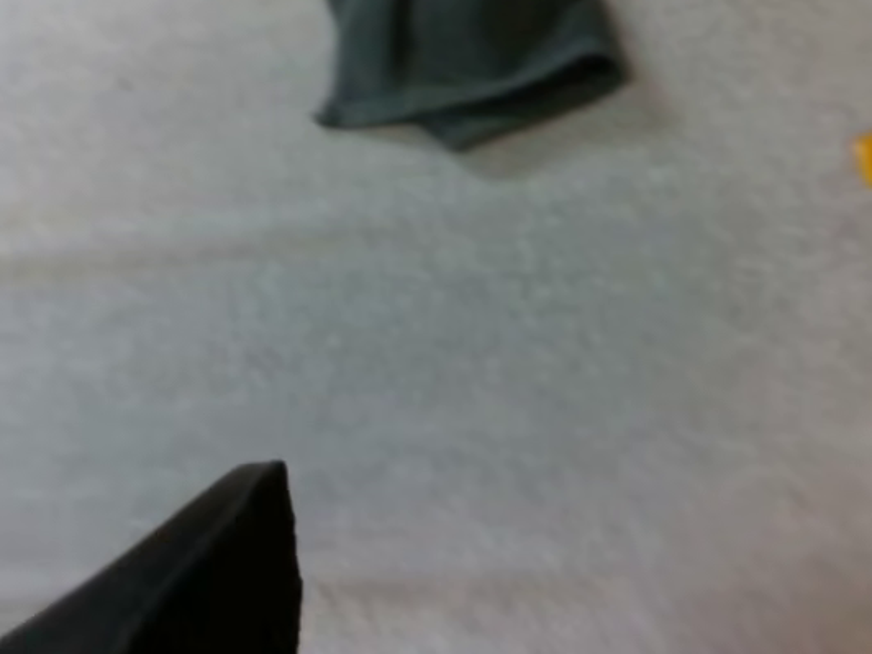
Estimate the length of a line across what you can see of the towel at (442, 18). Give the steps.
Real size ≈ 13.9 cm
Endpoints: (335, 18), (607, 18)
Size in the image = 607 − 335 = 272 px
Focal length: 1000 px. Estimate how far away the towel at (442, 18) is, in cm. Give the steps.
Depth = focal length × real size ÷ size in the image = 1000 × 13.9 ÷ 272 = 51.1 cm
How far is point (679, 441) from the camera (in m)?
0.40
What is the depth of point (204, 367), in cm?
44.0
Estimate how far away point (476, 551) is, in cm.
38.8
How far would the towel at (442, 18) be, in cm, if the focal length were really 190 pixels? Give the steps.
Depth = focal length × real size ÷ size in the image = 190 × 13.9 ÷ 272 = 9.7 cm
